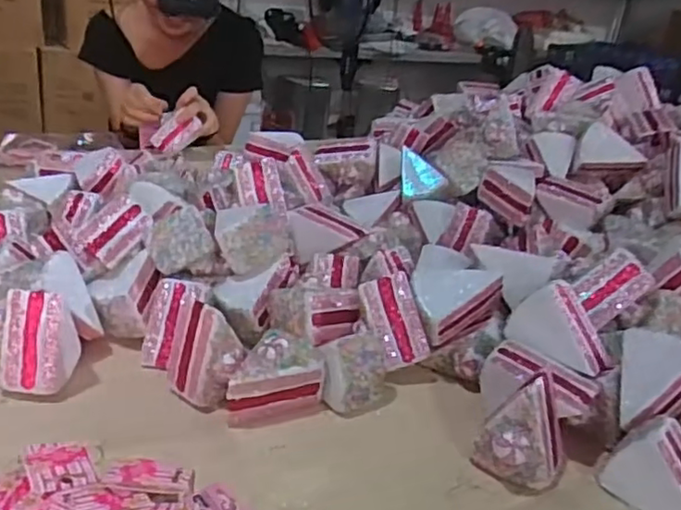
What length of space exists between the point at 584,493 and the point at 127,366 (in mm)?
421

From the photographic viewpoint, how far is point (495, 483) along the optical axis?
53.7 centimetres

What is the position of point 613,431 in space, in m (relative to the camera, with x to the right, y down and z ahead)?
(0.240, 0.156, 0.585)

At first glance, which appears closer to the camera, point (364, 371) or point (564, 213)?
point (364, 371)

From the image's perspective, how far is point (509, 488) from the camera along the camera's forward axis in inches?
21.16

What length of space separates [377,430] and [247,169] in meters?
0.34

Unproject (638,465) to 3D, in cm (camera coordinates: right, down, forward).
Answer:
(24.0, 16.9, 53.6)

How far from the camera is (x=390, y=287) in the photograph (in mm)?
641

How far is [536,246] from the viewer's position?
772 millimetres

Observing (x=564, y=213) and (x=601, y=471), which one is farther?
(x=564, y=213)

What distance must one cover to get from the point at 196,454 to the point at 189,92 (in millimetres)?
899

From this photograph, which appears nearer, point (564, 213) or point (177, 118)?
point (564, 213)

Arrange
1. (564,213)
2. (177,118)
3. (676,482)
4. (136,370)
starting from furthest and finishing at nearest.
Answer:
(177,118)
(564,213)
(136,370)
(676,482)

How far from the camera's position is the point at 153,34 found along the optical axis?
1.46 metres

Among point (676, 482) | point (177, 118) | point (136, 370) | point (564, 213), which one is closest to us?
point (676, 482)

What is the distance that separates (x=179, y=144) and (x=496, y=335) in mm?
818

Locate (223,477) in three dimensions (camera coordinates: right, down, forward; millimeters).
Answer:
(-91, 173, 504)

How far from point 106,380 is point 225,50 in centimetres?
118.3

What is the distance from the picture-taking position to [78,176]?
0.89m

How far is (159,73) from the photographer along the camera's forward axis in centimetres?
154.4

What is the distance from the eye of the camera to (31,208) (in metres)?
0.83

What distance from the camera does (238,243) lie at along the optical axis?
0.67 meters

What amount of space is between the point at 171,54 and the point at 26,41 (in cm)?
130.8
